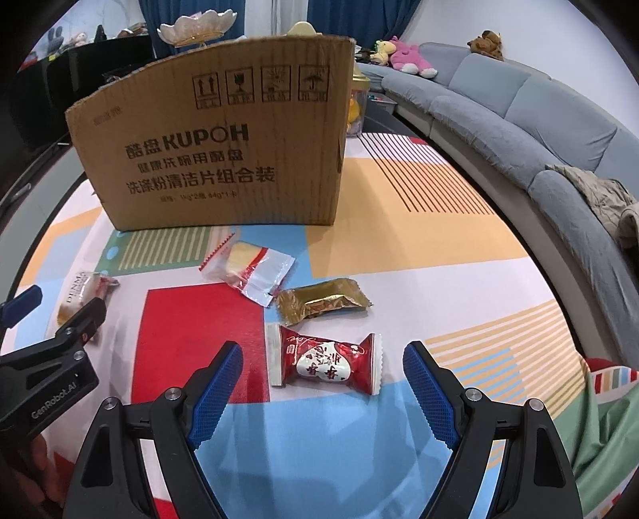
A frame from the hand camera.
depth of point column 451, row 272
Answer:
18.6 cm
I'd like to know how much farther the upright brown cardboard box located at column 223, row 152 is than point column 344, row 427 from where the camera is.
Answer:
2.8 cm
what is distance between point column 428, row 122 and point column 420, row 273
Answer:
127.3 cm
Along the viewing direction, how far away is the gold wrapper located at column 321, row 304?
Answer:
14.9 cm
